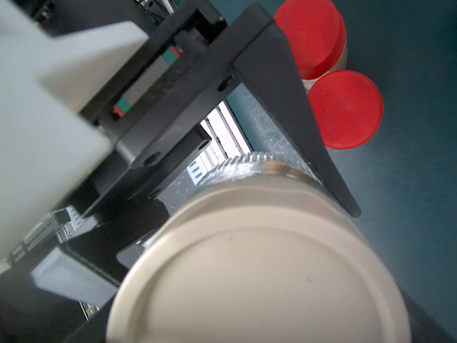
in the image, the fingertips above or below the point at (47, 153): Below.
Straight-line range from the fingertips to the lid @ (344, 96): 16.0 cm.
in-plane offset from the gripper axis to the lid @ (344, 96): Right: 7.5 cm, up: 3.0 cm.
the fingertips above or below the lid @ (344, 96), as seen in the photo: Below.
